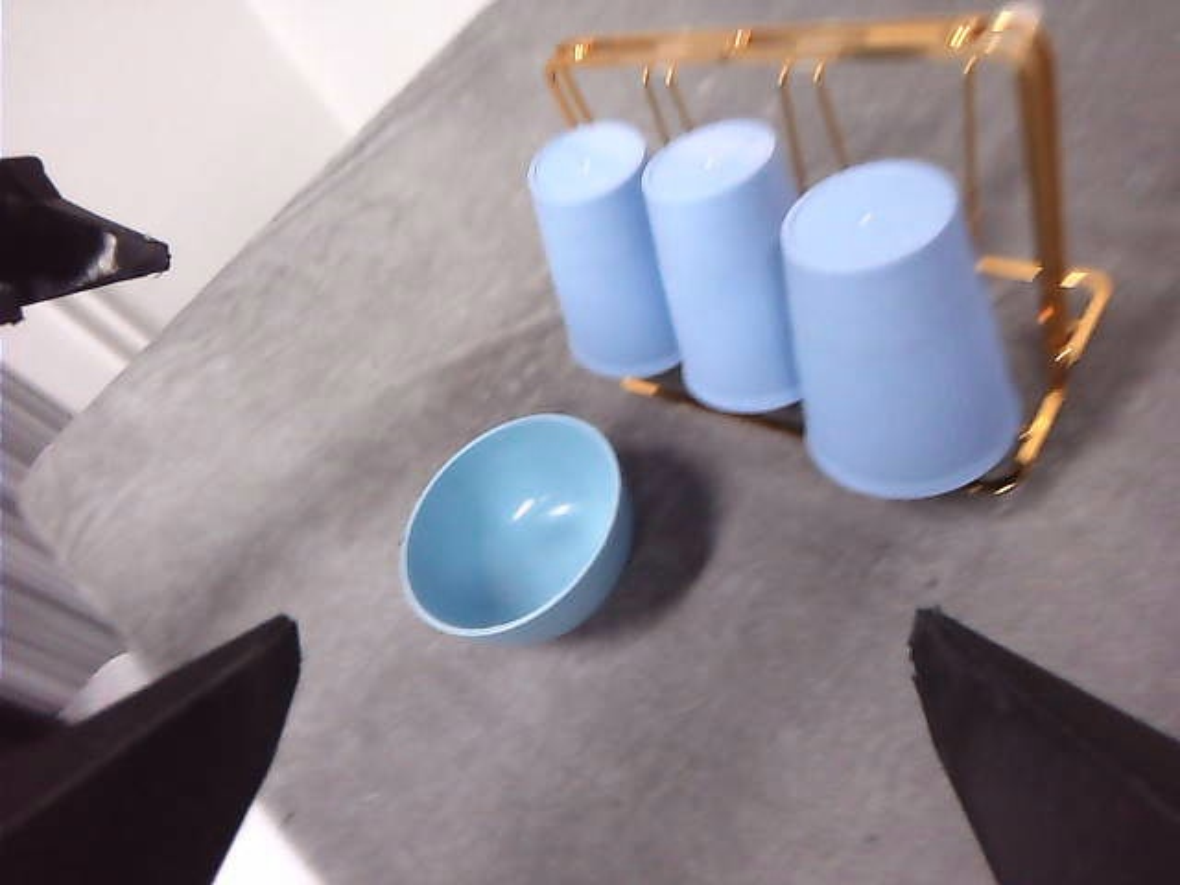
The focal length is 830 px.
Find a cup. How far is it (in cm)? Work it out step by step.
Pixel: (911, 404)
Edge pixels: (840, 174), (934, 495)
Span in the image = sqrt((934 - 840)^2 + (495 - 174)^2) = 334 px
True span: about 12.5 cm
Depth = focal length * true span / span in the image = 830 * 12.5 / 334 = 31.1 cm
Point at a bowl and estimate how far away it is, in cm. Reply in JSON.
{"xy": [519, 530], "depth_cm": 44.3}
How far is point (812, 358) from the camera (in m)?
0.307
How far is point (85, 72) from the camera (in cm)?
126.1
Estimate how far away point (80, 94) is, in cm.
126.5
